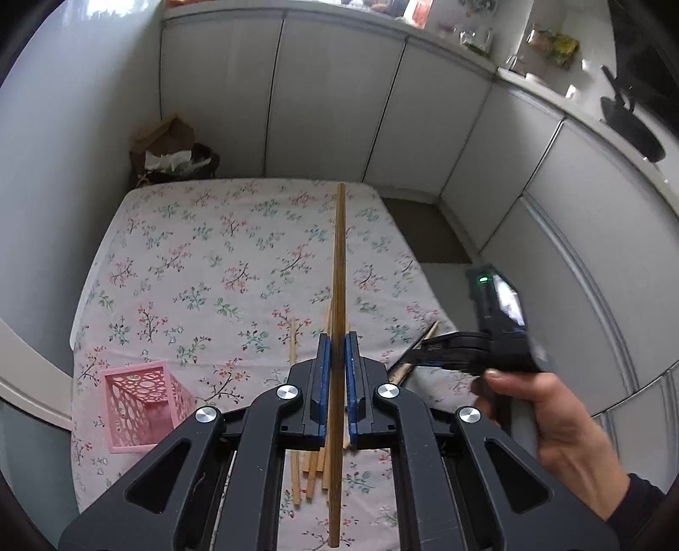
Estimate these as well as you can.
In this image, the depth of the pink perforated holder @ (x=140, y=407) is roughly eight inches.
Looking at the point at (x=439, y=239) and the floral tablecloth @ (x=204, y=254), the one further back is the point at (x=439, y=239).
Between the point at (x=520, y=329) and the point at (x=384, y=88), the one closer to the camera is the point at (x=520, y=329).
In this image, the depth of the point at (x=390, y=160) is roughly thirty-nine inches.
